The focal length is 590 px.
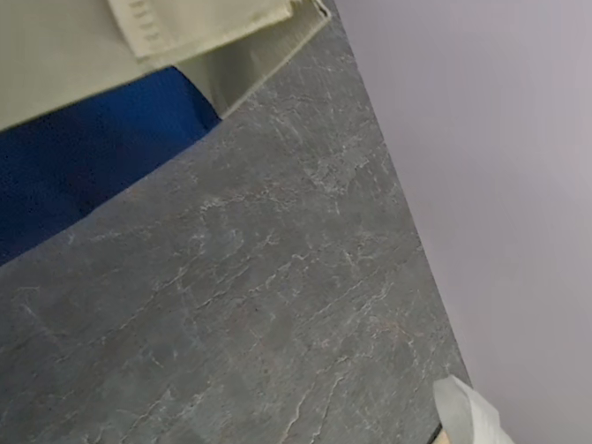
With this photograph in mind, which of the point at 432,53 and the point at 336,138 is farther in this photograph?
the point at 432,53

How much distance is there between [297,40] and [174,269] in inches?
11.36

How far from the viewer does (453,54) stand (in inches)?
25.59

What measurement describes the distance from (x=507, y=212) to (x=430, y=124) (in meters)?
0.131

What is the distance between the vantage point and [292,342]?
1.486ft

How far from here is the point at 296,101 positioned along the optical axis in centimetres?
55.5

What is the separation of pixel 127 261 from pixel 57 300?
0.044 meters

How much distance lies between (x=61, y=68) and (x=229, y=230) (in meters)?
0.320

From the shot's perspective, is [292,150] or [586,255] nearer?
[292,150]

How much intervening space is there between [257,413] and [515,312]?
1.183 feet

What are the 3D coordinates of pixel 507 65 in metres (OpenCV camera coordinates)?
(0.226, -0.160, 0.613)

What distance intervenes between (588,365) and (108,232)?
0.496 meters

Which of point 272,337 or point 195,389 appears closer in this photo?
point 195,389

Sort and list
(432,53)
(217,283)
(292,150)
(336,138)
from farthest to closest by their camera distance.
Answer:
(432,53) > (336,138) > (292,150) > (217,283)

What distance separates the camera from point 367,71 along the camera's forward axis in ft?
2.355

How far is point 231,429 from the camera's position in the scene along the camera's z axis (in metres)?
0.394

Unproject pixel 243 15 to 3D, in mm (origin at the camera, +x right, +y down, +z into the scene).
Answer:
(-8, -36, 120)

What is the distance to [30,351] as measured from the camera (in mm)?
337

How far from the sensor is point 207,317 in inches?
16.21

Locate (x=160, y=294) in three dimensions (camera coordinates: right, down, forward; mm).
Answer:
(-72, 40, 395)

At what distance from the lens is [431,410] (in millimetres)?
548

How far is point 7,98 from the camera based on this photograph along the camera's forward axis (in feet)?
0.446

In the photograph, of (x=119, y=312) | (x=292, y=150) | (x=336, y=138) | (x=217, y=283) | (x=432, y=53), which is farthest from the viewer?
(x=432, y=53)
